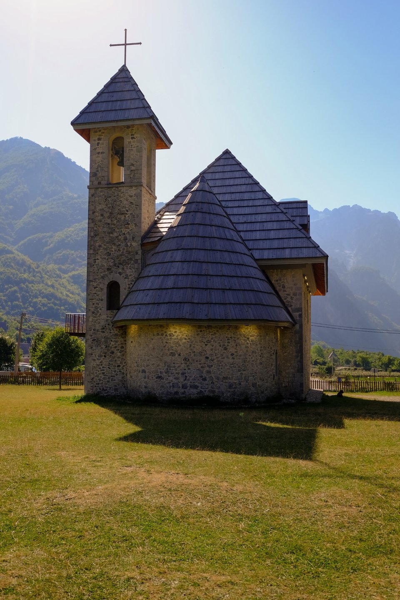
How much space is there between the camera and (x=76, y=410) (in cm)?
1378

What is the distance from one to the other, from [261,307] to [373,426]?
191 inches

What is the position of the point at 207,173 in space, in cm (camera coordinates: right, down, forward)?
(33, -550, 2111)

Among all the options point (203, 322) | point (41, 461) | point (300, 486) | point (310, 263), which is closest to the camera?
point (300, 486)

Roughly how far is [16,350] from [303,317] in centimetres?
2844

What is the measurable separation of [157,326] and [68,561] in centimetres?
1062

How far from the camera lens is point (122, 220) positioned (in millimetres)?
18109

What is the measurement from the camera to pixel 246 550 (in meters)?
4.44

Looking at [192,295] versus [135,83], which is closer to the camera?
[192,295]

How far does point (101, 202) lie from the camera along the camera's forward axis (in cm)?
1833

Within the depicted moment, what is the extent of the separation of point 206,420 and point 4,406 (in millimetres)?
6987

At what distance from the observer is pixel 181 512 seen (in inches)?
208

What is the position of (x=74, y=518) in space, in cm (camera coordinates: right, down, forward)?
(-132, 229, 509)

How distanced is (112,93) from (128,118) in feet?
6.88

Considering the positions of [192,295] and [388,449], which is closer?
[388,449]

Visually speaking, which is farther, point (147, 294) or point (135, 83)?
point (135, 83)

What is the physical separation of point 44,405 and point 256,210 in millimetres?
10607

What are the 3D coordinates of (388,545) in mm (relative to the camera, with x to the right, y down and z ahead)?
(1753, 2289, 4527)

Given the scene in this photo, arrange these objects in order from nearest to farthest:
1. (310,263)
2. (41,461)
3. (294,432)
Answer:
1. (41,461)
2. (294,432)
3. (310,263)

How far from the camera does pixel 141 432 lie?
10125 mm

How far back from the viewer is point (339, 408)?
15.4 m

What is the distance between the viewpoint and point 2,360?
152 feet

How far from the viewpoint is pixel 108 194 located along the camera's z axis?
60.2 feet
